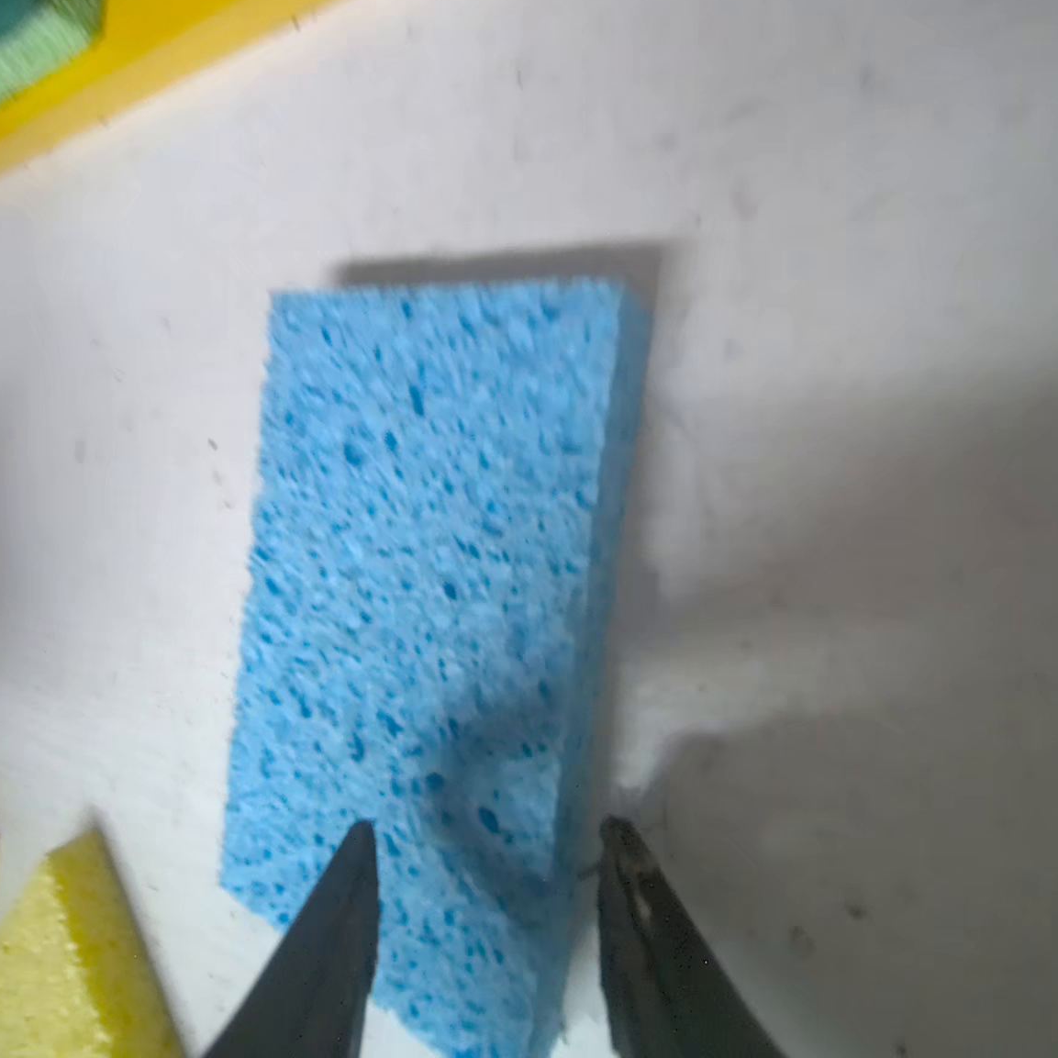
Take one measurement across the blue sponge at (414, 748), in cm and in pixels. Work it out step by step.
True span ≈ 11.8 cm
Edges: (387, 1008), (464, 286)
Span in pixels = √((464 - 387)² + (1008 - 286)²) = 726 px
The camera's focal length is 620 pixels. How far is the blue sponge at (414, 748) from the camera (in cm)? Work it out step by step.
Distance from the camera = focal length · true span / span in pixels = 620 · 11.8 / 726 = 10.1 cm
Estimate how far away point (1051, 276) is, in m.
0.076
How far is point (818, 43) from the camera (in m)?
0.090
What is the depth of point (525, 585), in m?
0.097
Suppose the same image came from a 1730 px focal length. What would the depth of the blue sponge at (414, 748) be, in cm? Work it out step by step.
Distance from the camera = focal length · true span / span in pixels = 1730 · 11.8 / 726 = 28.1 cm
